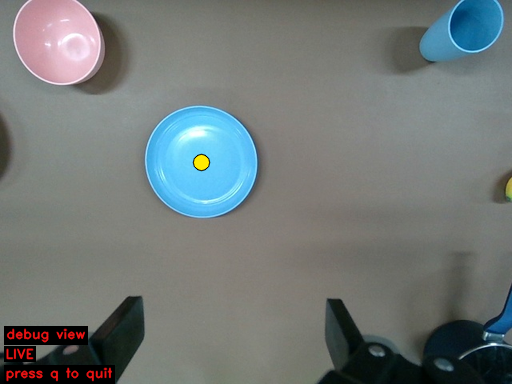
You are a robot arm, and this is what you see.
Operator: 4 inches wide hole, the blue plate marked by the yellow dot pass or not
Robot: no
